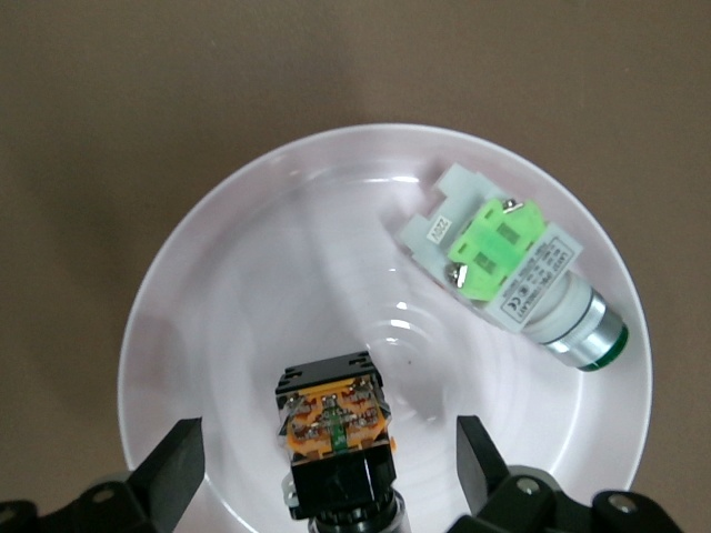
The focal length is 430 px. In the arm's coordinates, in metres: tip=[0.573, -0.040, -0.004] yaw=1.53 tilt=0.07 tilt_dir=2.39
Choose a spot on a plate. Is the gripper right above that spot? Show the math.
Plate: at (256, 278)
Spot straight below the gripper: (329, 424)
Offset right in the image ≈ -0.025 m
Offset up in the image ≈ 0.057 m
Image right, in the arm's axes = (cos(yaw), sin(yaw)) = (cos(1.53), sin(1.53)) = (0.041, 0.999)
Image up, in the arm's axes = (-sin(yaw), cos(yaw)) = (-0.999, 0.041)
Move = offset right · image right + offset up · image up = -0.025 · (0.041, 0.999) + 0.057 · (-0.999, 0.041) = (-0.058, -0.023) m
Target = tip + move = (0.573, -0.040) + (-0.058, -0.023) = (0.515, -0.063) m
Length of the move = √((-0.058)² + (-0.023)²) = 0.062 m
Lined up (within 0.02 m)? 0.062 ≥ 0.02, so no
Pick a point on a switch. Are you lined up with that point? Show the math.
Switch: at (333, 428)
Spot straight below the gripper: (329, 424)
Offset right in the image ≈ 0.002 m
Offset up in the image ≈ 0.010 m
Image right, in the arm's axes = (cos(yaw), sin(yaw)) = (cos(1.53), sin(1.53)) = (0.041, 0.999)
Image up, in the arm's axes = (-sin(yaw), cos(yaw)) = (-0.999, 0.041)
Move = offset right · image right + offset up · image up = 0.002 · (0.041, 0.999) + 0.010 · (-0.999, 0.041) = (-0.010, 0.002) m
Target = tip + move = (0.573, -0.040) + (-0.010, 0.002) = (0.563, -0.038) m
Length of the move = √((-0.010)² + 0.002²) = 0.010 m
Lined up (within 0.02 m)? 0.010 < 0.02, so yes
